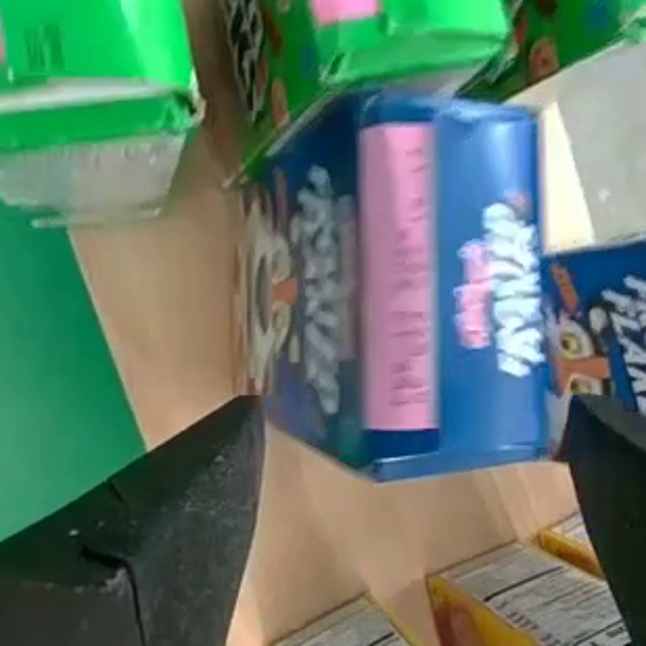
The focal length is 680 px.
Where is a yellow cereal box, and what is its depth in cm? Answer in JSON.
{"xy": [565, 540], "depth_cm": 26.2}
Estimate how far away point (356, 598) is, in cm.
24.7
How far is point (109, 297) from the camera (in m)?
0.220
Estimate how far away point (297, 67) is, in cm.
13.2
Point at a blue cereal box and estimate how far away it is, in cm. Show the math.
Position in the image: (398, 362)
Endpoints: (384, 94), (401, 478)
Span in the image = √((401 − 384)² + (478 − 94)²) = 384 px
True span ≈ 6.9 cm
Distance from the camera = focal length × true span / span in the image = 680 × 6.9 / 384 = 12.2 cm
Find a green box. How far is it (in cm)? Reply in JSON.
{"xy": [352, 15], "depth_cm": 12.0}
